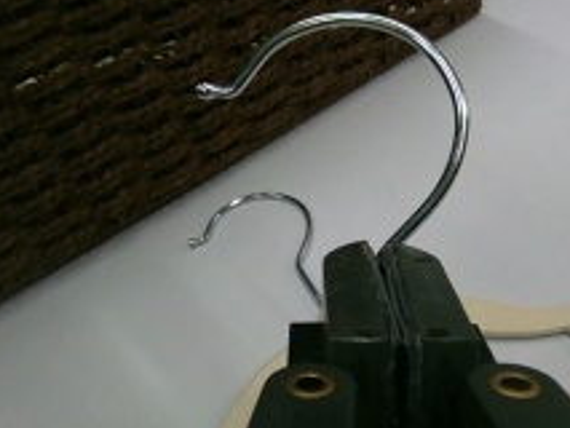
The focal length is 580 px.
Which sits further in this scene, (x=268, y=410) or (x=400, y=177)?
(x=400, y=177)

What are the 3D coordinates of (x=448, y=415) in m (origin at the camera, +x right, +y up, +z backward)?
(0.023, -0.028, -0.078)

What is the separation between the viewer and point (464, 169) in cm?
25.7

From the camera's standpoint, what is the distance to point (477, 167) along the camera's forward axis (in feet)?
0.84

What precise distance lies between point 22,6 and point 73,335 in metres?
0.12

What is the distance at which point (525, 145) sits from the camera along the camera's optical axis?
0.26 meters

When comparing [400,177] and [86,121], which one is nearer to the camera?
[86,121]

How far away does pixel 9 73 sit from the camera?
0.671 feet

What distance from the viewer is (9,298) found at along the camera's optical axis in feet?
0.83

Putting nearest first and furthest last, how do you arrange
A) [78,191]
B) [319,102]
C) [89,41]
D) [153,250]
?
[89,41]
[78,191]
[153,250]
[319,102]

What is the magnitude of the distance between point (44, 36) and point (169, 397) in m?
0.13

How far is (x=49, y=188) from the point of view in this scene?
0.759 feet

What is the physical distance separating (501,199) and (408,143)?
2.18 inches

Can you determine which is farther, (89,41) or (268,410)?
(89,41)

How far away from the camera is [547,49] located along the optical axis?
0.31 metres

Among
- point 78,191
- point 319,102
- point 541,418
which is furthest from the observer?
point 319,102

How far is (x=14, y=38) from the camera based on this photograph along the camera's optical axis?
0.20m

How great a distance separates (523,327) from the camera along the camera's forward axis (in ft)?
0.64

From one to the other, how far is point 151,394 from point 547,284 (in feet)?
0.49

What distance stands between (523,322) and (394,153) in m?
0.10

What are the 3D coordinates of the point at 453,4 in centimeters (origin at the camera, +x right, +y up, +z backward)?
(9.2, 11.4, -31.8)

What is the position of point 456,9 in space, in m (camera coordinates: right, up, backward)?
(0.095, 0.112, -0.321)

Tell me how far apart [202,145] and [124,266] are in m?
0.06
